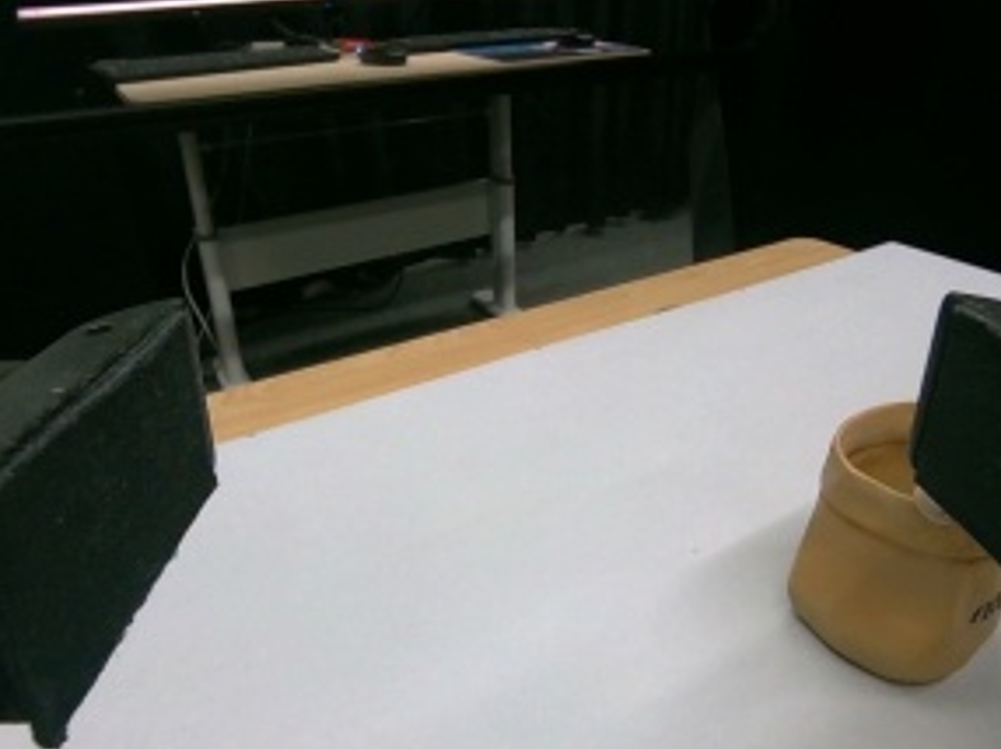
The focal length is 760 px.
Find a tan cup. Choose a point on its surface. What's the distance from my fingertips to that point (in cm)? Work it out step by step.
Where the fingertips would meet: at (576, 404), depth ≈ 11.2 cm
Tan cup: at (894, 572), depth ≈ 26.6 cm
Ahead = object depth − fingertip depth = 26.6 − 11.2 = 15.4 cm
Right of the fingertips ≈ 12.7 cm
Down from the fingertips ≈ 6.8 cm
Distance = √(ahead² + right² + down²) = √(15.4² + 12.7² + 6.8²) = 21.1 cm
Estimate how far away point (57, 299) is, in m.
1.744
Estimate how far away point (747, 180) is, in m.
1.550
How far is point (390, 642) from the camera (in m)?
0.304
